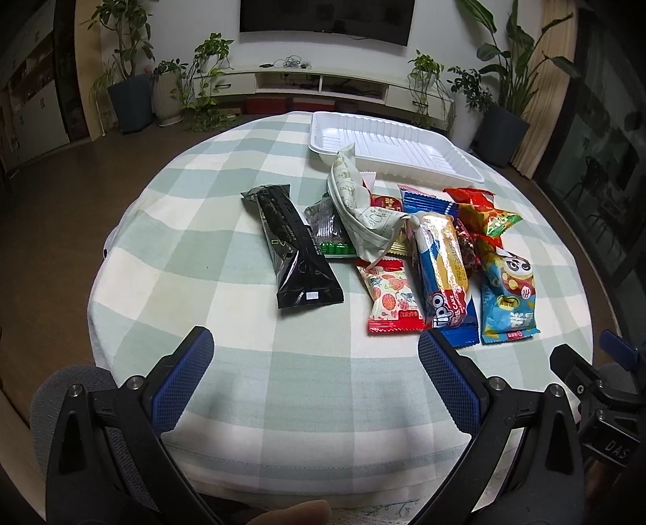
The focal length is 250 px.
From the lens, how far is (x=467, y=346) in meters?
0.173

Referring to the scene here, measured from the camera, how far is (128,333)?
0.144 m

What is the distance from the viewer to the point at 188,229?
228 millimetres

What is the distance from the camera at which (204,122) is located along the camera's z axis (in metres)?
1.541

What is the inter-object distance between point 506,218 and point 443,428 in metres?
0.176

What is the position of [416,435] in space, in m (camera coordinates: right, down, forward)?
(0.067, 0.116, 0.125)

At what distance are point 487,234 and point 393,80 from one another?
6.299ft

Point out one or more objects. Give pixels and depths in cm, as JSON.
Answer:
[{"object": "light-blue cartoon bag", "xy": [510, 297], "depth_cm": 17.5}, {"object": "blue Tipo roll cake", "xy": [442, 279], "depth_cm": 17.9}, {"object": "black pouch", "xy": [294, 246], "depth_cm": 19.4}, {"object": "empty white plastic tray", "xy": [404, 152], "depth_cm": 40.1}, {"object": "white-green packet", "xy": [359, 210], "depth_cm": 20.4}, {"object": "red-white strawberry packet", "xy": [390, 299], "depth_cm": 18.1}]

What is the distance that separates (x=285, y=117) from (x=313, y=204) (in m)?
0.335

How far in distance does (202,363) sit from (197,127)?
6.382 ft

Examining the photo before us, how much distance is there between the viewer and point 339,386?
0.492ft

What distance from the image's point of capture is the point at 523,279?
0.174 m

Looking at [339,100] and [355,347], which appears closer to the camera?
[355,347]

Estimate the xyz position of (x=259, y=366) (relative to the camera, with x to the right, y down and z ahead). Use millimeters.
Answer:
(-37, 71, 154)

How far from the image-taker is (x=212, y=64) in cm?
136.5

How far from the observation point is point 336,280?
0.630 feet

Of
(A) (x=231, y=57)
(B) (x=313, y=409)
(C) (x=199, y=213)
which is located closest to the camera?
(B) (x=313, y=409)
